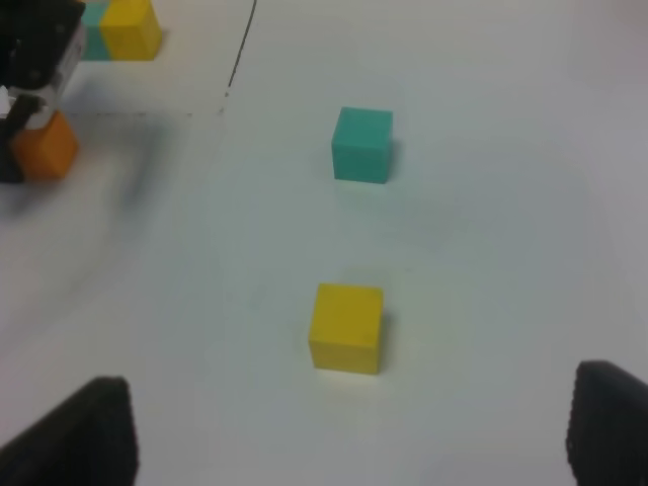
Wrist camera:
Would you say the teal block located at 361,145 or the yellow block located at 346,326 is farther from the camera? Answer in a sentence.
Answer: The teal block is the farther one.
Edge to edge, how wide is the teal block located at 361,145? Answer in a sentence.
Answer: That'd be about 1.6 in.
Please work out how wide the yellow block located at 346,326 is. Answer in a sentence.
Answer: I'd say 1.5 in.
